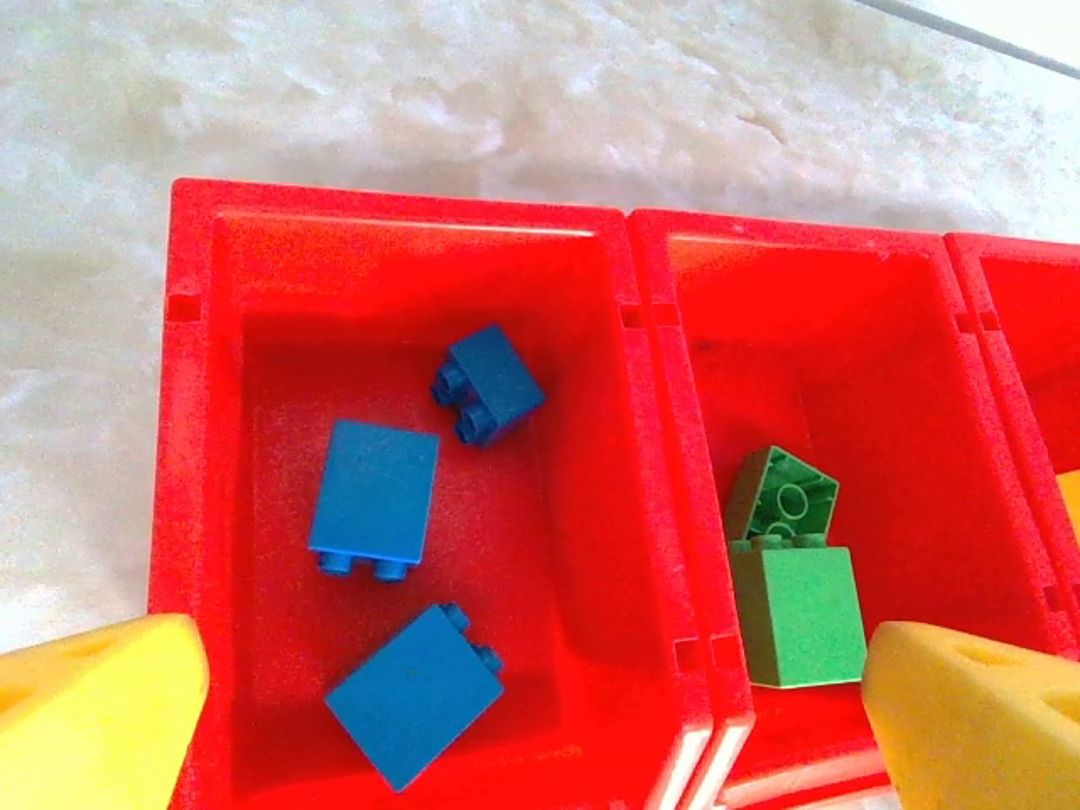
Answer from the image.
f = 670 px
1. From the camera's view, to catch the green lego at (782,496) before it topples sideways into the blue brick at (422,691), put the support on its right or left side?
left
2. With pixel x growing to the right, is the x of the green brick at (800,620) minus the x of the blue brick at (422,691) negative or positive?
positive
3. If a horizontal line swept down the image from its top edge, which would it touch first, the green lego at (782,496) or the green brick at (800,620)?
the green lego
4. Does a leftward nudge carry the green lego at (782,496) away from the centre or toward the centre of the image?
toward the centre
